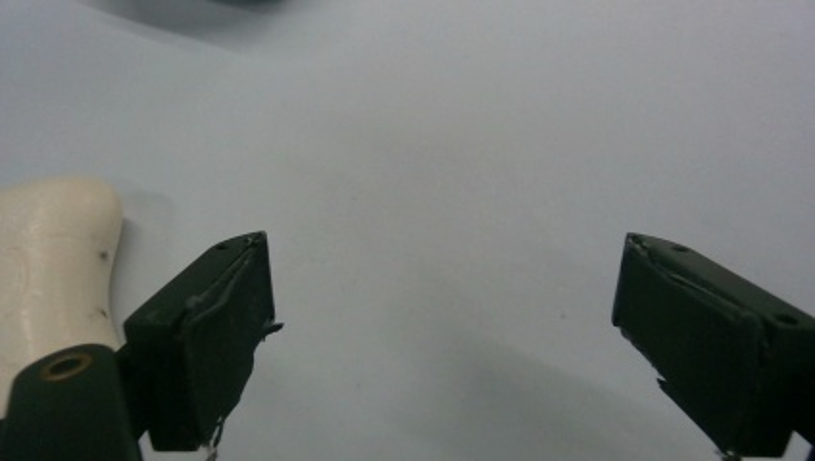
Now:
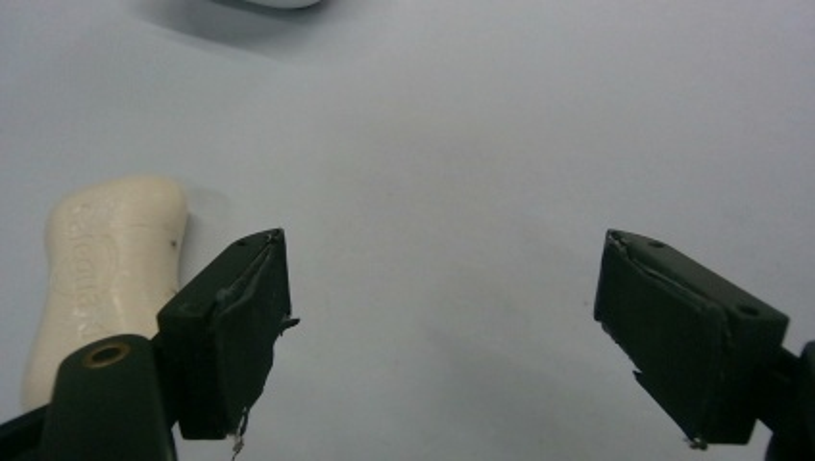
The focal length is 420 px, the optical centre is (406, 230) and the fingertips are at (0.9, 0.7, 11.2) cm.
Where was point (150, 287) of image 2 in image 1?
[70, 308]
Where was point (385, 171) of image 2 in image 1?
[351, 173]
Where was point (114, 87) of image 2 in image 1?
[44, 77]
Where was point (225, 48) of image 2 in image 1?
[174, 37]
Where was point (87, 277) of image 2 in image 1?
out of view
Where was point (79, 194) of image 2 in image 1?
out of view
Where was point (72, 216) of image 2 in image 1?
out of view
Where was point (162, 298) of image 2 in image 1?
[86, 319]
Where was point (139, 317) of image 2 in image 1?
[52, 344]
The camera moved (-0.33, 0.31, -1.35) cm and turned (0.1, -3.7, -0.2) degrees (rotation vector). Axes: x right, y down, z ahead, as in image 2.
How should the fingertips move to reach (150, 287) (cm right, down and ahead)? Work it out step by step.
In image 1: (70, 308)
Lens distortion: small
With the camera's turn undone = (70, 308) rotated by (-0.1, 3.7, 0.2) degrees = (112, 304)
Shift in x = 112 - 150 = -38 px
Pixels from centre = 112 - 406 = -294 px
Depth = (focal length * move right - pixels from centre * move ahead) / shift = (420 * (-0.33) - (-294) * (-1.35)) / (-38) = (-138.6 - 396.9) / (-38) = -535.5 / (-38) = 14.1 cm
Right of the camera = (x - centre x) * depth / focal length = (150 - 406) * 14.1 / 420 = -8.6 cm
Down from the camera = (y - centre y) * depth / focal length = (287 - 230) * 14.1 / 420 = 1.9 cm
From the fingertips = (right, down, depth) - fingertips = (-8.6, 1.9, 14.1) - (0.9, 0.7, 11.2) = (-9.5, 1.2, 2.9) cm
Between the fingers? no
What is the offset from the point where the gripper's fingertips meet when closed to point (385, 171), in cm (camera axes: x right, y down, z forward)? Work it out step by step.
In image 1: (351, 173)
Lens distortion: small
With the camera's turn undone = (351, 173) rotated by (-0.1, 3.7, 0.2) degrees = (379, 174)
Shift in x = 379 - 385 = -6 px, too small to triangulate
Depth by eye: about 19.2 cm
Right of the camera = (x - centre x) * depth / focal length = (385 - 406) * 19.2 / 420 = -1.0 cm
Down from the camera = (y - centre y) * depth / focal length = (171 - 230) * 19.2 / 420 = -2.7 cm
From the fingertips = (right, down, depth) - fingertips = (-1.0, -2.7, 19.2) - (0.9, 0.7, 11.2) = (-1.9, -3.4, 8.0) cm
Between the fingers? no
